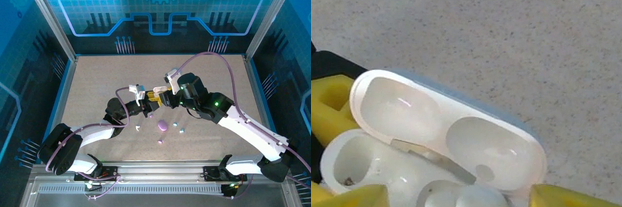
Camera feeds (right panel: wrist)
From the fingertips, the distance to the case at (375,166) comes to 0.031m.
